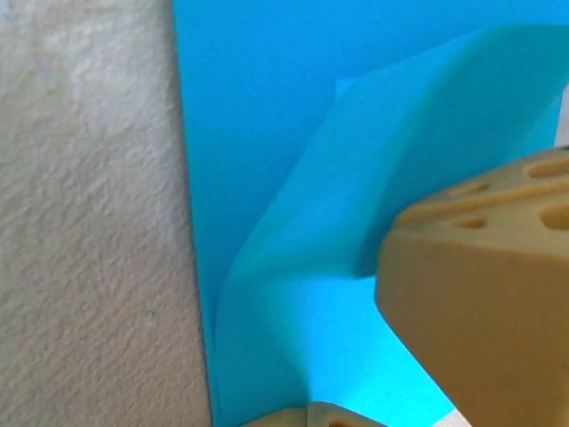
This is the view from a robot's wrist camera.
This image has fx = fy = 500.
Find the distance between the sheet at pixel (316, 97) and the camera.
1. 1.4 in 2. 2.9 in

2

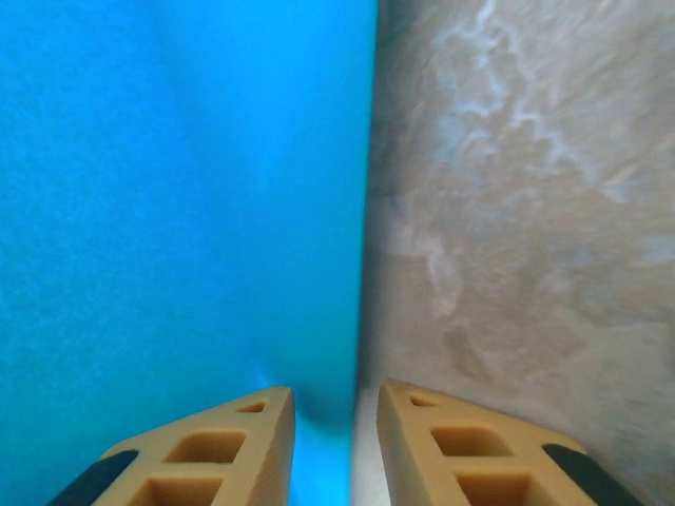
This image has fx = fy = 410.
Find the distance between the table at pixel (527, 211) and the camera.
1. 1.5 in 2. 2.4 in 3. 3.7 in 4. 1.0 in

2

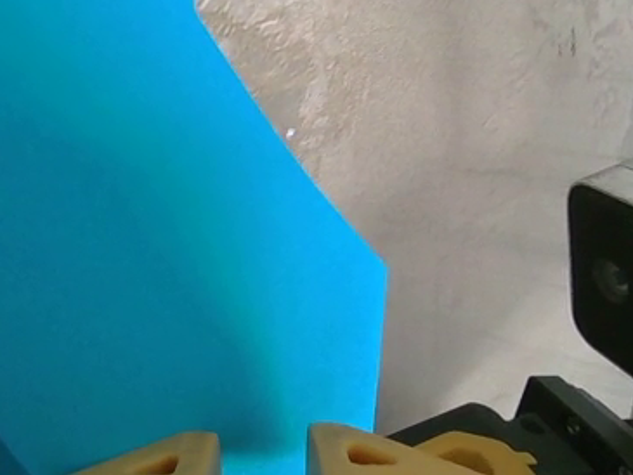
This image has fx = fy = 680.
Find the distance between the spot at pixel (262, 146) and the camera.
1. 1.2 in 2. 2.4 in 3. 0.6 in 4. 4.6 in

4

